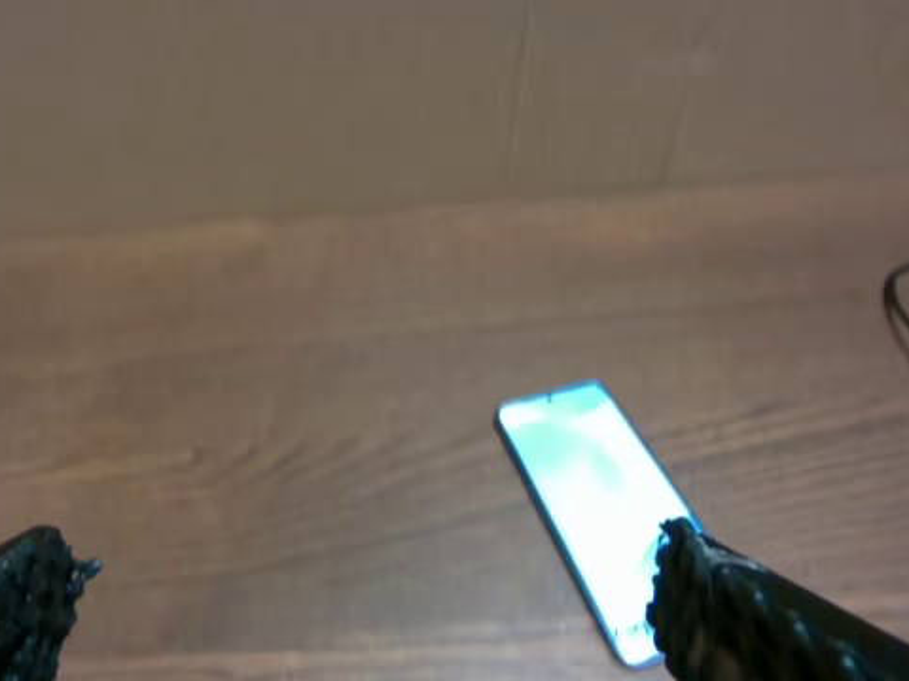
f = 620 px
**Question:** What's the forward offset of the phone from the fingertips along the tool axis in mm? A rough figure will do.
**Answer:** 196

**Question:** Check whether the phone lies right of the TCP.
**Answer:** Yes.

